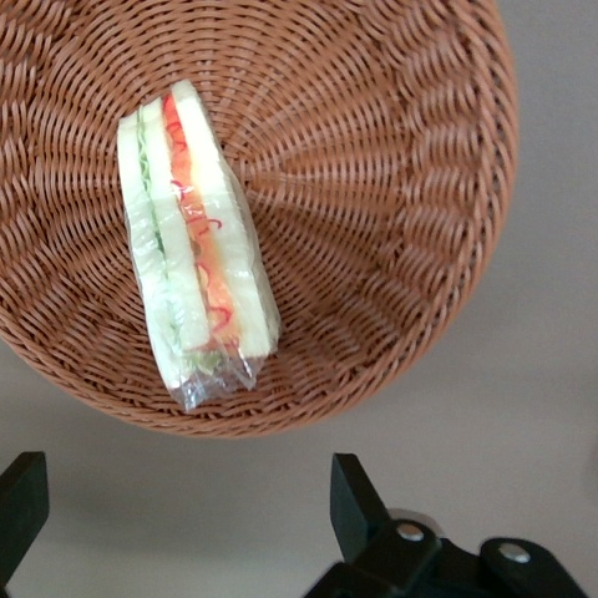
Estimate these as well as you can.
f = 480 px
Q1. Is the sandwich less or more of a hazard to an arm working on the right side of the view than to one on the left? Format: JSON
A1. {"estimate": "less"}

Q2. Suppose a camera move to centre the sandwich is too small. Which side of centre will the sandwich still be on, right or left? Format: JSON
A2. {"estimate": "left"}

